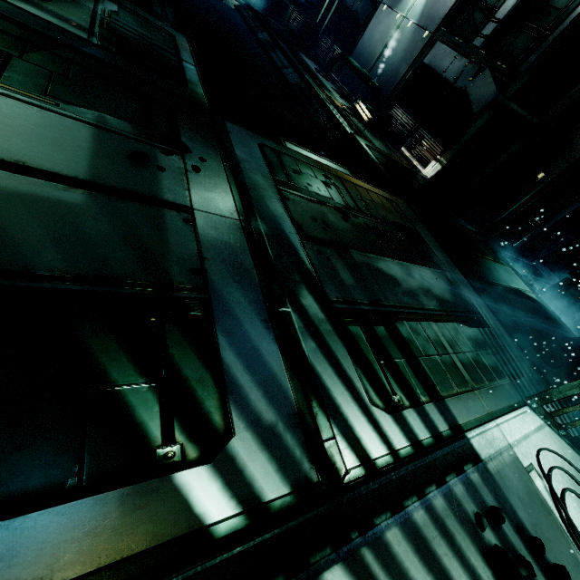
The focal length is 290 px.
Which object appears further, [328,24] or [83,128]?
[328,24]

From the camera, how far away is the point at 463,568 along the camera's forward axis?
4.67 feet

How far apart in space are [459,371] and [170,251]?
2.54 metres

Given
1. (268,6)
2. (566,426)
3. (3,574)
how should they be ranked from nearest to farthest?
(3,574) < (566,426) < (268,6)

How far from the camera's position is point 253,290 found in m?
1.84

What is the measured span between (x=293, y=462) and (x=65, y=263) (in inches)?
53.5

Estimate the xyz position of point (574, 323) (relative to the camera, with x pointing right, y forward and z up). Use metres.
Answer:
(7.12, 7.27, -0.85)

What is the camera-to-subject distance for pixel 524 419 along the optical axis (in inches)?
104

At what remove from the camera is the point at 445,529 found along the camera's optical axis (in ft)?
4.93

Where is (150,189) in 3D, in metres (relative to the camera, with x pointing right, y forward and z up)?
(-0.91, 1.89, 0.65)

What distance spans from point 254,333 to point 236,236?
79 cm

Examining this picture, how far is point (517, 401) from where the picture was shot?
2795 millimetres

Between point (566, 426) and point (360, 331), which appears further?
point (566, 426)

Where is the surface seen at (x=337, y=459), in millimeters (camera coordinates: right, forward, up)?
(234, 1425, -835)

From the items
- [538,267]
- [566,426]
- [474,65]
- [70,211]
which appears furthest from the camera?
[538,267]

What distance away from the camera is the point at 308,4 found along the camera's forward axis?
13.0 m

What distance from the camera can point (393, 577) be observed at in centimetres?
123

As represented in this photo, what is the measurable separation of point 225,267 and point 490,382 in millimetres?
2682

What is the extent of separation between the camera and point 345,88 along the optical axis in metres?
11.8

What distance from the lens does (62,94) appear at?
2.03m

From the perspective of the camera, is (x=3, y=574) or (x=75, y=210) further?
(x=75, y=210)

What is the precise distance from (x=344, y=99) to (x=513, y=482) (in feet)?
36.0

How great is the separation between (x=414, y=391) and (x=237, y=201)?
1974 mm
